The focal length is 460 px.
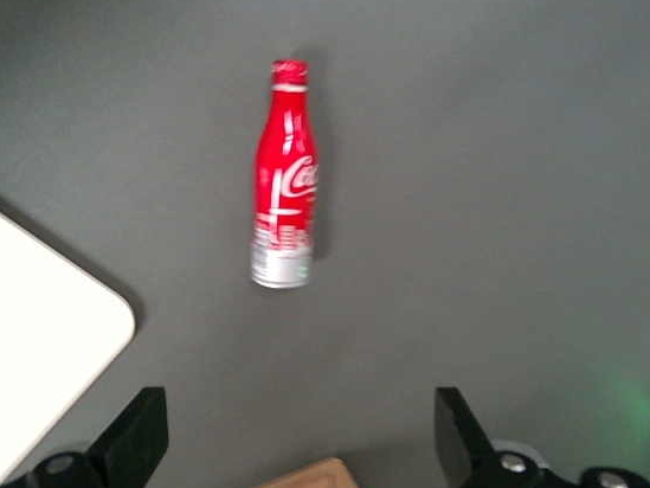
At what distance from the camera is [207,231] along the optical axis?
41.9cm

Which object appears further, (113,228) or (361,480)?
(361,480)

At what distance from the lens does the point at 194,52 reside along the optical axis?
0.367 metres

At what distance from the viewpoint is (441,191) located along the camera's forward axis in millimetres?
429

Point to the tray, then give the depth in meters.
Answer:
[10,346], 0.437 meters

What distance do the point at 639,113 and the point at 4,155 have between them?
569 millimetres

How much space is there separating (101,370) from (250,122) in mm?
289

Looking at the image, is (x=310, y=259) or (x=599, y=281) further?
(x=599, y=281)

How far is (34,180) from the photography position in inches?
15.28

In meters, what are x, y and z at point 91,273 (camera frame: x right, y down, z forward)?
(-0.217, 0.027, 0.422)

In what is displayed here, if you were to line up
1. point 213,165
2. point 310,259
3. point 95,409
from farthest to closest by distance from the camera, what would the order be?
point 95,409 > point 310,259 > point 213,165

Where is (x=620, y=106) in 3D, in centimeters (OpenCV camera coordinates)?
(27.5, -12.8, 41.9)

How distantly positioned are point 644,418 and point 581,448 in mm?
84

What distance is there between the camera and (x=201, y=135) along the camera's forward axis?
15.34 inches

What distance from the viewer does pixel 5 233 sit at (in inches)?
15.70

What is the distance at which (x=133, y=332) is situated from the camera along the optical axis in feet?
1.456

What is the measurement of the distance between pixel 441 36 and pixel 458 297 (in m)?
0.250

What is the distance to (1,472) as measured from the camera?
0.484 metres

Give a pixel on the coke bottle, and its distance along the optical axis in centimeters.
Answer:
[282, 180], 35.6 centimeters
